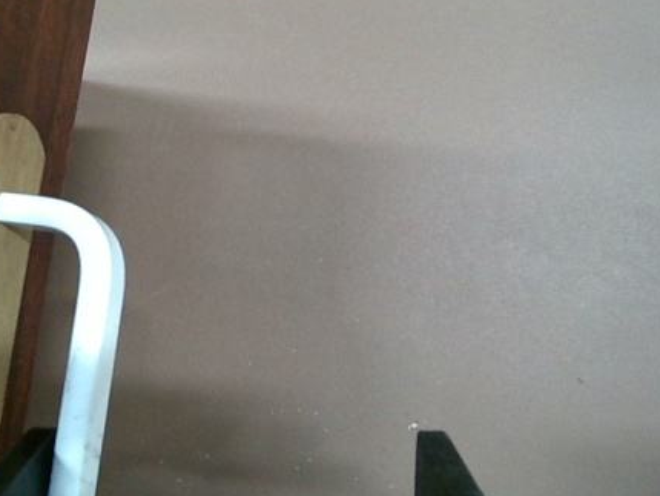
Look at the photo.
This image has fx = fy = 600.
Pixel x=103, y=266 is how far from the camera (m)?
The depth is 0.142 m.
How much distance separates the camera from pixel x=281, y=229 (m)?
About 0.289 m from the camera.
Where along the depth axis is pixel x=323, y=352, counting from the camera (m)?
It's 0.282 m away.
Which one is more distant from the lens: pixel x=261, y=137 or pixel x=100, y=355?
Pixel x=261, y=137 is deeper.
